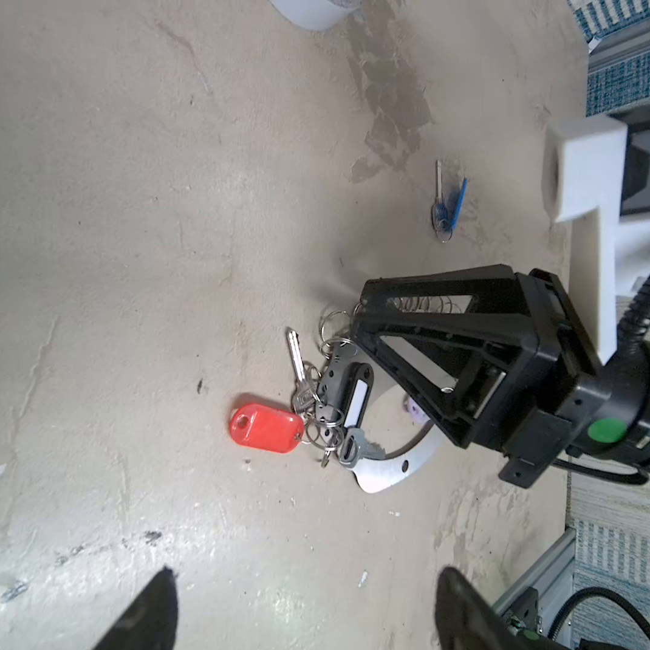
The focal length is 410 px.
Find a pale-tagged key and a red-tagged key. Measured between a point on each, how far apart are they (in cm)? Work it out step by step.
Pale-tagged key: at (302, 401), depth ≈ 23.9 cm
Red-tagged key: at (266, 429), depth ≈ 21.9 cm
Gap in the image plane ≈ 2.3 cm
Depth gap = 23.9 − 21.9 = 2.0 cm
Distance = √(gap in the image plane² + depth gap²) = √(2.3² + 2.0²) = 3.0 cm
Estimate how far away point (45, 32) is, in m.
0.148
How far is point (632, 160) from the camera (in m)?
0.145
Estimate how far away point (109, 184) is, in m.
0.165
